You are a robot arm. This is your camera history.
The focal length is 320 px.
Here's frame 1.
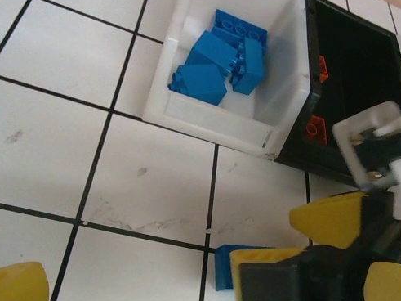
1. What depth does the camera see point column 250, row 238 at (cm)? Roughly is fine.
27 cm
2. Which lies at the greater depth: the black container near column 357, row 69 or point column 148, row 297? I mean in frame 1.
the black container near column 357, row 69
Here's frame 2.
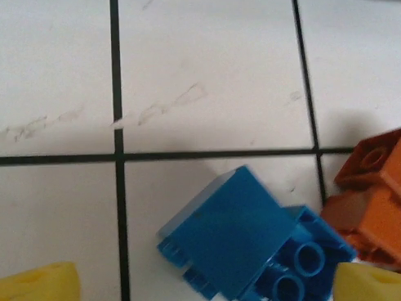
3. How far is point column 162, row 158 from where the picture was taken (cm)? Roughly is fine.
14 cm
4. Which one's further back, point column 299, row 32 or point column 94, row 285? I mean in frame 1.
point column 299, row 32
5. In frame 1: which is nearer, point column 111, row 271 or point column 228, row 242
point column 111, row 271
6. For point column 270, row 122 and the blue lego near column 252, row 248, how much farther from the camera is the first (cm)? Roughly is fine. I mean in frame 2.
5 cm
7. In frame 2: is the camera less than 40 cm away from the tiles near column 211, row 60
yes
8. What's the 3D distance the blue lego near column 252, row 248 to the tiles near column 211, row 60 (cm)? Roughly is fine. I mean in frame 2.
9 cm
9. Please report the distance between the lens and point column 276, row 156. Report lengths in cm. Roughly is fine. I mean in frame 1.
28 cm
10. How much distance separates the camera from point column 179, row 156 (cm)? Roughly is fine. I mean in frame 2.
15 cm
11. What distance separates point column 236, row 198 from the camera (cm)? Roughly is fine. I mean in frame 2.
12 cm
